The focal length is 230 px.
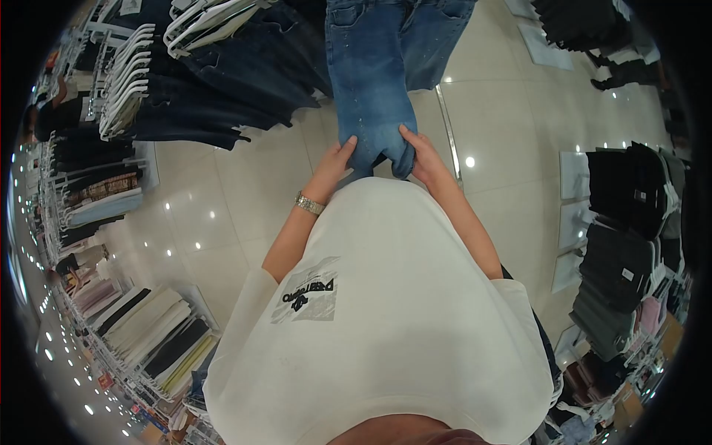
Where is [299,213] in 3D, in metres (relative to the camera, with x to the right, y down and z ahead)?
(-0.109, -0.010, 0.439)

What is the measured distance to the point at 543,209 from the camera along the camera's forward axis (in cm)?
149.0

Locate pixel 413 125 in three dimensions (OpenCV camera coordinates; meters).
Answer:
(0.125, -0.197, 0.441)

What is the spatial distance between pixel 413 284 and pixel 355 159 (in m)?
0.321

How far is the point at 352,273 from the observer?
24.9 cm

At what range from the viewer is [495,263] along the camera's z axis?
38.8cm

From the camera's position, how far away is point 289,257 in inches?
16.41

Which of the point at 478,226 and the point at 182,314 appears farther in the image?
the point at 182,314

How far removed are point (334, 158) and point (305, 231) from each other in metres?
0.158

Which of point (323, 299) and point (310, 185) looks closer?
point (323, 299)

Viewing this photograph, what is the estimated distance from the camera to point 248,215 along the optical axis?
1.622 m

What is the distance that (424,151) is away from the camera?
1.420 feet

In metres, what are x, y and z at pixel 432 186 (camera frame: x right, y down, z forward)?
(0.165, -0.068, 0.460)

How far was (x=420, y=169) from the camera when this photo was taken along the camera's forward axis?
46.0cm

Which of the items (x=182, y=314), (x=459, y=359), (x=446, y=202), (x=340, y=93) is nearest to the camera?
(x=459, y=359)

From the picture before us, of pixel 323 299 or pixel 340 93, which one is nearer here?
pixel 323 299

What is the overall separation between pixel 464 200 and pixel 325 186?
0.286 m

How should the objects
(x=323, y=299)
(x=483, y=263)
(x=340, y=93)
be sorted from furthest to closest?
(x=340, y=93), (x=483, y=263), (x=323, y=299)

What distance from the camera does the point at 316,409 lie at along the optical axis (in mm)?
140

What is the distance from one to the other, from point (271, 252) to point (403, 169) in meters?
0.332

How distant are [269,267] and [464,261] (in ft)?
1.133

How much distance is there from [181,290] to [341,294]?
243.4 cm

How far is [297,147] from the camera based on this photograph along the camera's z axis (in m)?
1.490
